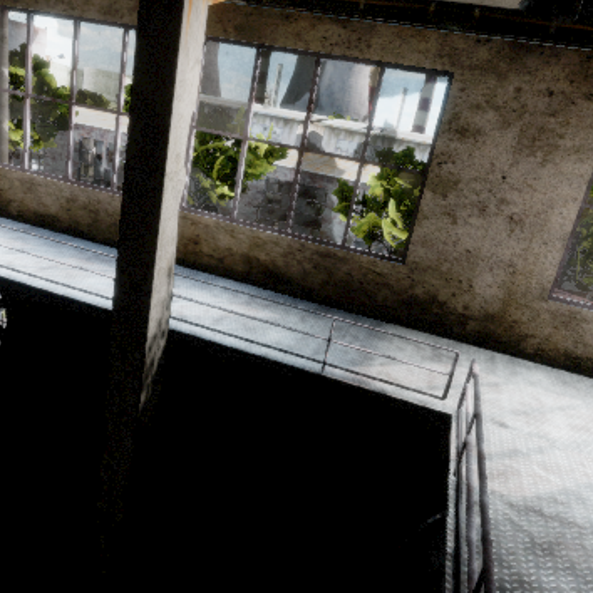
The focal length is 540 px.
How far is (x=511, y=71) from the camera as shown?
6.98 metres

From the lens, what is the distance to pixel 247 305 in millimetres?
7688

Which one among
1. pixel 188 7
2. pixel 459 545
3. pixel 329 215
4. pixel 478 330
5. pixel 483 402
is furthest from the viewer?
pixel 329 215

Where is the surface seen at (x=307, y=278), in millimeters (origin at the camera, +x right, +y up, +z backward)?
(152, 270, -8377)

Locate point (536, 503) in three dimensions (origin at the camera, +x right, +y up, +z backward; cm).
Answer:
(194, -168, -438)

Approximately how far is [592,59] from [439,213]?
251 cm

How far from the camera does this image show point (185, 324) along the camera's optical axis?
259 inches

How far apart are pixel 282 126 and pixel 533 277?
47.5 metres

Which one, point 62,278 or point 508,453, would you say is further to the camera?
point 62,278

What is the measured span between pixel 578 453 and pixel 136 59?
575 centimetres

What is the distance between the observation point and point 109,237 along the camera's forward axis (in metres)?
9.22

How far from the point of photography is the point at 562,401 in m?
6.55

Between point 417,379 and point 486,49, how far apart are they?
4.30 m

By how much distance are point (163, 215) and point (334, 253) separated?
3.32m

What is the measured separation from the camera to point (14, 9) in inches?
347

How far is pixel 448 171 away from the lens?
24.5 ft

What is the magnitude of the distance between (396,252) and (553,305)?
2328 centimetres

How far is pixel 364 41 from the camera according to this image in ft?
24.2

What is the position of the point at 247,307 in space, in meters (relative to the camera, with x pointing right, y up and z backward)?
(-0.72, -0.16, -7.62)

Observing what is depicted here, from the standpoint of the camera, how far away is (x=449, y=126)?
7320mm

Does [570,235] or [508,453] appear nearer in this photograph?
[508,453]

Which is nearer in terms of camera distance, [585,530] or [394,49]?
[585,530]

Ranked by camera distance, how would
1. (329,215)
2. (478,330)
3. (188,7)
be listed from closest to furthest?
1. (188,7)
2. (478,330)
3. (329,215)
